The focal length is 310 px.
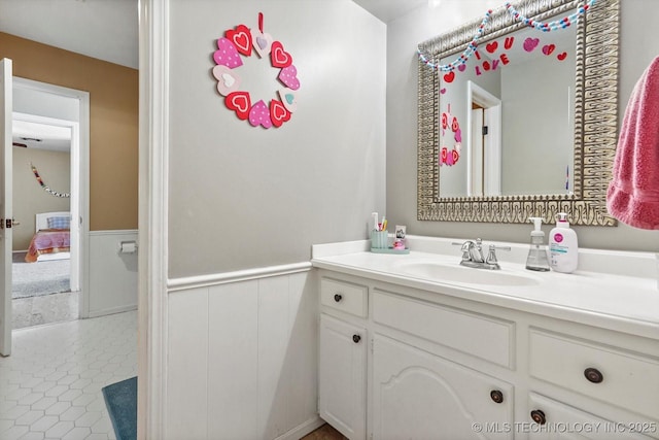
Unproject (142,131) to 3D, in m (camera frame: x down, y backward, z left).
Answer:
(-0.30, -1.03, 0.62)

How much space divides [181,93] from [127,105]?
8.38ft

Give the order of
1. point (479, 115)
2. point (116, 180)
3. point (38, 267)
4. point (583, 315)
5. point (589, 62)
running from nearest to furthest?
point (583, 315), point (589, 62), point (479, 115), point (116, 180), point (38, 267)

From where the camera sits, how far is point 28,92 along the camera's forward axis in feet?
11.2

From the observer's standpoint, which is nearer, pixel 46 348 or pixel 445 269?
pixel 445 269

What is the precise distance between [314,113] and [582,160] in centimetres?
111

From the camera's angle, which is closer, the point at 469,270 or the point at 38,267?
the point at 469,270

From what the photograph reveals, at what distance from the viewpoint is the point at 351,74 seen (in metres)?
1.64

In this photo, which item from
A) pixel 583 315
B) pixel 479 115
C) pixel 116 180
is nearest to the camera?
pixel 583 315

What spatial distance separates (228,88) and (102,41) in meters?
2.24

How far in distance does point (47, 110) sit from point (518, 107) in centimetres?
519

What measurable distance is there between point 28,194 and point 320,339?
26.0 ft

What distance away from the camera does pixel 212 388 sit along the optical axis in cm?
116

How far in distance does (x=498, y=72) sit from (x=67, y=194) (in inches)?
339

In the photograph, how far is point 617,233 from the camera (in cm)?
110

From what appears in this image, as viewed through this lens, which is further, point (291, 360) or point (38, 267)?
point (38, 267)

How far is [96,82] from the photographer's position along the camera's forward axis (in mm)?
2857

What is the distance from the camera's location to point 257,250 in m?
1.29

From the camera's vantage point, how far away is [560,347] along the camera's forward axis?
2.43 ft

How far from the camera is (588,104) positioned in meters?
1.14

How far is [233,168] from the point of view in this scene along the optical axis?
1208mm

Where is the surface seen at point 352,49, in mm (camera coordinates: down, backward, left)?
(-909, -1648, -124)

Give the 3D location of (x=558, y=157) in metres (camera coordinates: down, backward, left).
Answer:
(-0.25, -1.23, -0.91)
